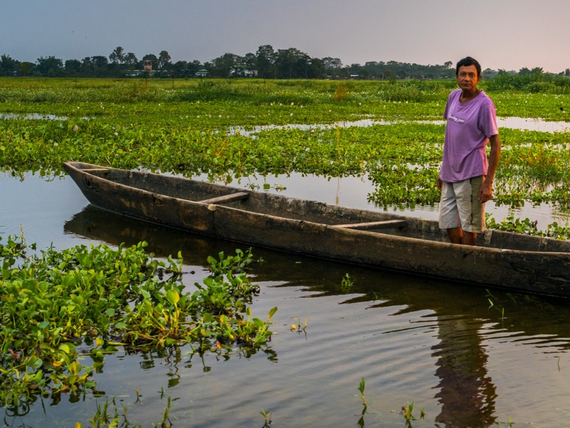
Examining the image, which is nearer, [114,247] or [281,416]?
[281,416]

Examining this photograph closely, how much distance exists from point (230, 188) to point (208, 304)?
3.99 m

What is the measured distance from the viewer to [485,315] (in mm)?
6215

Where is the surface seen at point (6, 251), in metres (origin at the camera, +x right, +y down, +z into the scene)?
(-2.83, 0.38, 7.60)

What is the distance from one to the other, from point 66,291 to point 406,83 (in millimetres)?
44831

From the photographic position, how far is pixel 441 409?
4.51 metres

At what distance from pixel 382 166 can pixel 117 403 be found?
32.9 feet

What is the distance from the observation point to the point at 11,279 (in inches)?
236

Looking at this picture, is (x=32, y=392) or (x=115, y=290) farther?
(x=115, y=290)

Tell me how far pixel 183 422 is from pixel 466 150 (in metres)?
3.68

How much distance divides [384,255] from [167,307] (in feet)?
7.78

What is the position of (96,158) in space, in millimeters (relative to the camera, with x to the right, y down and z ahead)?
(-3591, -1054, 14189)

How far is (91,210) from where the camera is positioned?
10605 mm

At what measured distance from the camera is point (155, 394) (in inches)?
181

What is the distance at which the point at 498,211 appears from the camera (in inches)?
407

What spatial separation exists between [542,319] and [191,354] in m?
2.90

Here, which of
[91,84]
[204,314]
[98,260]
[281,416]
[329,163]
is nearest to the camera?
[281,416]

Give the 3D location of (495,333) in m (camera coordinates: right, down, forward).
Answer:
(1.64, 0.93, 5.83)

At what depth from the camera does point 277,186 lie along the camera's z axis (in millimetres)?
12212

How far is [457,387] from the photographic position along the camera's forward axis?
191 inches

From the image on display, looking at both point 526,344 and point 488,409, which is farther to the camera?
point 526,344

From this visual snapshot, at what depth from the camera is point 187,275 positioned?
7.43 metres

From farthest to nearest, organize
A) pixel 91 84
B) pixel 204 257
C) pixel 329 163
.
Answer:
pixel 91 84
pixel 329 163
pixel 204 257
